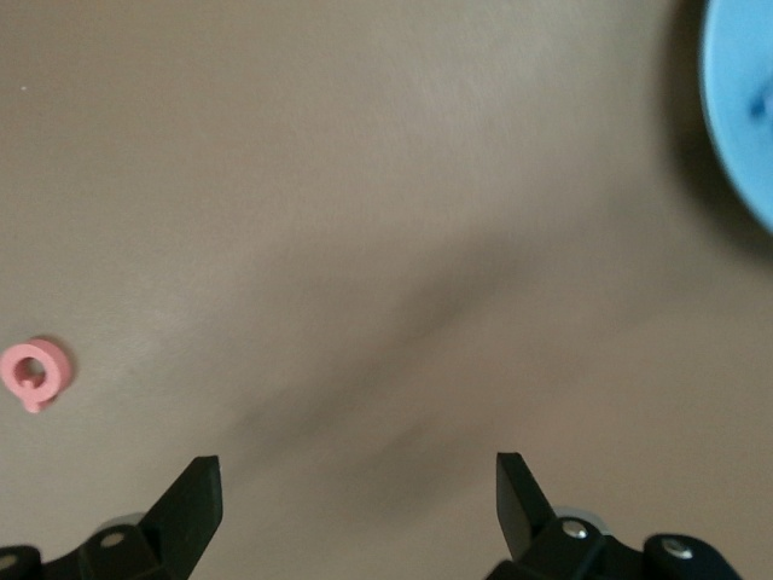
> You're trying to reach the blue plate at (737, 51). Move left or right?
Right.
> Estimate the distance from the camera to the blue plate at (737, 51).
The blue plate at (737, 51) sits about 199 millimeters away.
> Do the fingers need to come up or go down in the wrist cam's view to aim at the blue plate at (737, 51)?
I'd say up.
